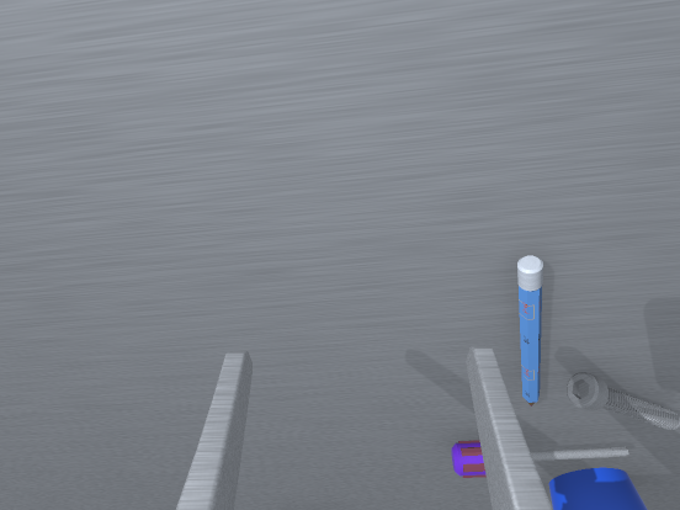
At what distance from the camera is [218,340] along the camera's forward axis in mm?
209

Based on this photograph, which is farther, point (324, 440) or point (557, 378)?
point (324, 440)

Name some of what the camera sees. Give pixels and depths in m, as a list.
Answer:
- screwdriver (473, 462): 0.277 m
- pencil (530, 324): 0.181 m

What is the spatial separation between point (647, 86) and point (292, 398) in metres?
0.218

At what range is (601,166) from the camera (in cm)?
13.5

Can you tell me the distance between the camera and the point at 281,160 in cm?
13.7

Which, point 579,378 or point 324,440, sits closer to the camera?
point 579,378

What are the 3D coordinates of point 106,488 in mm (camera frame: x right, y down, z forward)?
(-202, 203, 374)

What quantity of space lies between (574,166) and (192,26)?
0.118 metres

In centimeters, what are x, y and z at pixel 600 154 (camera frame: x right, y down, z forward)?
(8.1, -3.1, 13.2)

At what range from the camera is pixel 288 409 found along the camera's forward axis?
26.1 cm

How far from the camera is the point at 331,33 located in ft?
0.362

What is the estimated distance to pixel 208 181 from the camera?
0.143m

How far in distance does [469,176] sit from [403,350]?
10.4 centimetres

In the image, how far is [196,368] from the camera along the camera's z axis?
22.8cm

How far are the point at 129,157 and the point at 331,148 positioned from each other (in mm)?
63

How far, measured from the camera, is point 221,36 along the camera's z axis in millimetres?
112
